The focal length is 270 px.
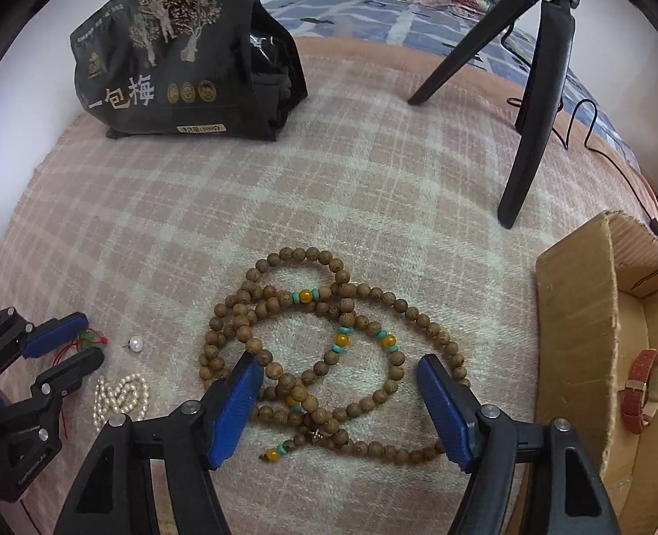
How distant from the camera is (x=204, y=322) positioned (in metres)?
0.124

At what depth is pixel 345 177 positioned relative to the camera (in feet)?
0.518

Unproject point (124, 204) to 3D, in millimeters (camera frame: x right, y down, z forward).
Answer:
(-154, -50, 158)

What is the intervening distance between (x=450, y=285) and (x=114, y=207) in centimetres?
23.7

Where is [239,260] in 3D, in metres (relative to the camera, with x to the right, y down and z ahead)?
(-0.047, -0.004, 0.137)

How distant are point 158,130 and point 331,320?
21.5cm

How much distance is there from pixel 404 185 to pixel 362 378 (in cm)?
11.2

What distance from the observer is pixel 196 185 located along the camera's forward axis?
16.0 cm

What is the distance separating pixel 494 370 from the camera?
0.360ft

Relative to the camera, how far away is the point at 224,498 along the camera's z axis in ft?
0.286

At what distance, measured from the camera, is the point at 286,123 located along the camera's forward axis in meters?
0.181

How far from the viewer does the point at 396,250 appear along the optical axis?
13.7 cm

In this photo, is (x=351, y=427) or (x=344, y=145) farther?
(x=344, y=145)

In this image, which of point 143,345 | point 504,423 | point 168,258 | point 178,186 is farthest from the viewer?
point 178,186

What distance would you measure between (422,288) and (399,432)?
70 mm

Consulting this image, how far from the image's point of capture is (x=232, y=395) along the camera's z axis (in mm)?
81

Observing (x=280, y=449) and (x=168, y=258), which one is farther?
(x=168, y=258)
